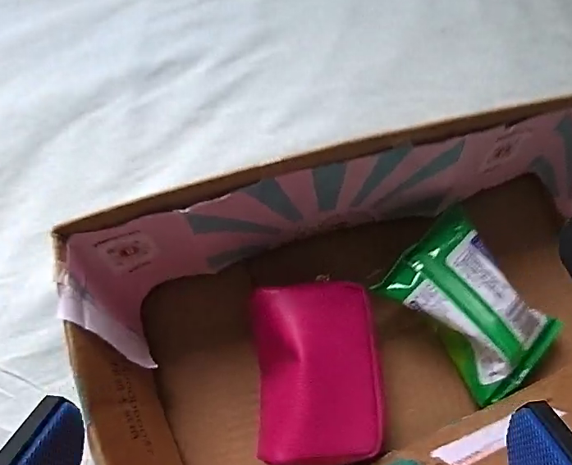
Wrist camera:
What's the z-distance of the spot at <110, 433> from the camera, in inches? 7.9 in
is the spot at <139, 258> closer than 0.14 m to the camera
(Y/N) N
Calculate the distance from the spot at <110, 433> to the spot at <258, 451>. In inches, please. 3.3 in
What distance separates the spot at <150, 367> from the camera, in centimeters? 26.3 cm
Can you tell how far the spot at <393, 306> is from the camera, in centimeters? 30.0 cm
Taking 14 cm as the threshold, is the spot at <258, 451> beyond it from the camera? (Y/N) Y
